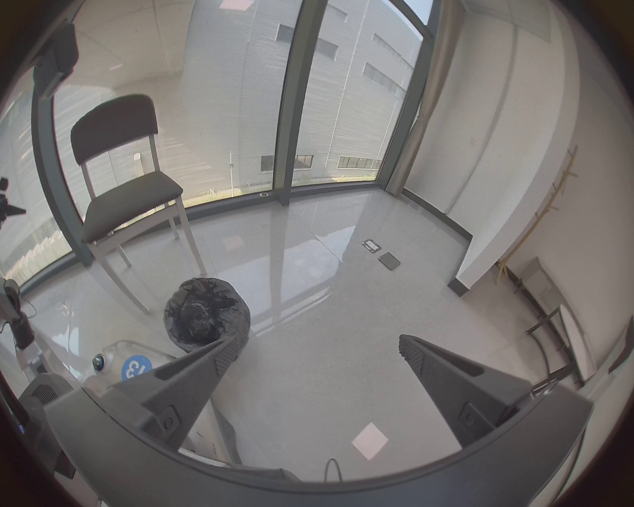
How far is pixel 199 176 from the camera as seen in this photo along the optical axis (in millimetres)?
908

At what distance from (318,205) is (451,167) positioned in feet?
5.546

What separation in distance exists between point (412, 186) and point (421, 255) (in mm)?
1305

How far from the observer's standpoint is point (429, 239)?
1410mm

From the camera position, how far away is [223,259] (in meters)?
0.822

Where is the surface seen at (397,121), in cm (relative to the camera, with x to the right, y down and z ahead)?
(93.3, -154.1, 154.3)

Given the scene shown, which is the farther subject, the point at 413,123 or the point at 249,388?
the point at 413,123

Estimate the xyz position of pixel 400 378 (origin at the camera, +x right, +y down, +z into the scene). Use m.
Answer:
(0.342, 0.507, 0.553)

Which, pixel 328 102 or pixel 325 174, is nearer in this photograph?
pixel 328 102

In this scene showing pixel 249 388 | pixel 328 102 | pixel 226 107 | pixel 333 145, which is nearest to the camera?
pixel 249 388

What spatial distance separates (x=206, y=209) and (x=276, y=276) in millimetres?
716

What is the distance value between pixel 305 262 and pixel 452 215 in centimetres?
200.9

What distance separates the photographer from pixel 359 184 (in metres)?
1.857

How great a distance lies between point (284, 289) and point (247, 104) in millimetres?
1105

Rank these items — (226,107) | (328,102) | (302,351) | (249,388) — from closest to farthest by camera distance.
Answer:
1. (249,388)
2. (302,351)
3. (226,107)
4. (328,102)

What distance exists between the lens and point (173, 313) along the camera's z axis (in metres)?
0.371

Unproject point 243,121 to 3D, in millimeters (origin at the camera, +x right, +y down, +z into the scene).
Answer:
(-457, -824, 838)

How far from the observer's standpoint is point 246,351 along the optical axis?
1.796 feet

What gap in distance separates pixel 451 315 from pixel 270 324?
3.387ft

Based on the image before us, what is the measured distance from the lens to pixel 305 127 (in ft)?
3.598

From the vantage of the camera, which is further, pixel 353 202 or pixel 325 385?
pixel 353 202

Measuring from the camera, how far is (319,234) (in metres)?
1.120

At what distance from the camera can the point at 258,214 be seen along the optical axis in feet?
3.789
